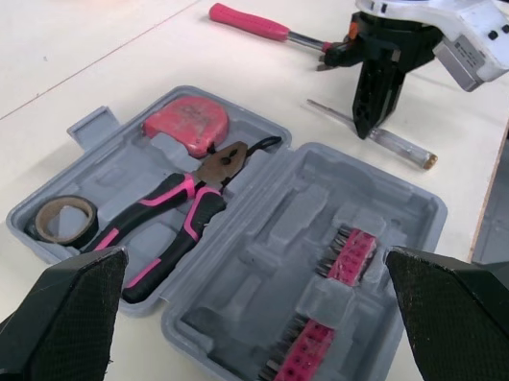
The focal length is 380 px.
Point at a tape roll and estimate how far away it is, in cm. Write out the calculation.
Position in the image: (51, 208)
Edges: (36, 214), (98, 226)
Apparent size = sqrt((98 - 36)**2 + (226 - 214)**2) = 63 px
Real size ~ 4.3 cm
Distance = focal length * real size / apparent size = 380 * 4.3 / 63 = 25.9 cm
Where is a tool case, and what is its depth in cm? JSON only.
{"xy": [232, 295], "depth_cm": 23.5}
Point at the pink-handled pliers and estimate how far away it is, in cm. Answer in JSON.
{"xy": [202, 184], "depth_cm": 28.1}
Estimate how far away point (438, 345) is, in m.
0.079
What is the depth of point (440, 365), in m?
0.078
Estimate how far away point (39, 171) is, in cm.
29.7
